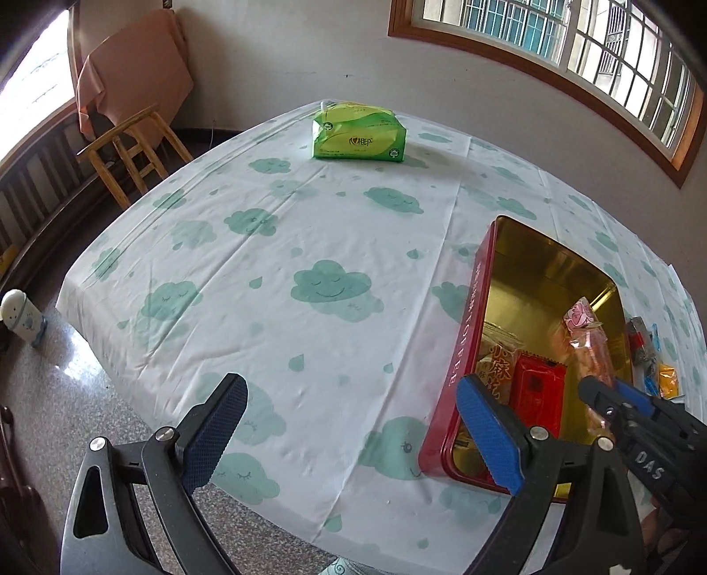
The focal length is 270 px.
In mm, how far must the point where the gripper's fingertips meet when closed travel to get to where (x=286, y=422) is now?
73

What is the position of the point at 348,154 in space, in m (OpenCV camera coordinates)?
(-0.005, -0.209, 0.351)

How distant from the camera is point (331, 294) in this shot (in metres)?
0.227

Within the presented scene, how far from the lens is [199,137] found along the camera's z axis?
5.442 ft

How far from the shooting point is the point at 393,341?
20.6cm

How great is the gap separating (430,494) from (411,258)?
20.4cm

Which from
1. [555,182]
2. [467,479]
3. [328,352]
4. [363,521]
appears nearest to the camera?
[467,479]

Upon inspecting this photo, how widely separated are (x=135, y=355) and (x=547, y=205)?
591mm

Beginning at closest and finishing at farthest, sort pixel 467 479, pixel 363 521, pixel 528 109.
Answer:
pixel 467 479, pixel 363 521, pixel 528 109

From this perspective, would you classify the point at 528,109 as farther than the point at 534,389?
Yes

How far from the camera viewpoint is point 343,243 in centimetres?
26.2

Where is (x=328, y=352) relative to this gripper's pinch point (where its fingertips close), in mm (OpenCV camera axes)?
(-17, 3, 67)

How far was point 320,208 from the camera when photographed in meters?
0.290

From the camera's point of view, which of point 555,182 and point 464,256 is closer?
point 464,256

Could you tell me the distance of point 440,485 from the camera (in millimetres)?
145

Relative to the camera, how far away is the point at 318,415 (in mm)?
171

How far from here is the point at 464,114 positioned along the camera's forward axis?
3.002 ft

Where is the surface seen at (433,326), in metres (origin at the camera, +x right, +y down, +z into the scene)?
(0.067, 0.021, 0.215)

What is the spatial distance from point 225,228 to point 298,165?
0.151 metres

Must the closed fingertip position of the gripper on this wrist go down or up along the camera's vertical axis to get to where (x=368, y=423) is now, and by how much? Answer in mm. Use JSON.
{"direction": "down", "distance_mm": 48}

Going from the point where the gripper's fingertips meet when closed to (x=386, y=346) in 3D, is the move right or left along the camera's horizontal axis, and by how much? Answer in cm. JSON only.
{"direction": "right", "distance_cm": 2.7}

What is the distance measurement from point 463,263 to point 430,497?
8.38 inches

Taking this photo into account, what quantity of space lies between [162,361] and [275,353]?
0.326 feet

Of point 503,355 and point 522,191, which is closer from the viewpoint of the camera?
point 503,355

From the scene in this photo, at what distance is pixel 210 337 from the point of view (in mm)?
196

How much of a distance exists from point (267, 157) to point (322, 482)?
16.18 inches

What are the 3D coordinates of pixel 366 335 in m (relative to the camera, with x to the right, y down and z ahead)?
(0.011, 0.027, 0.207)
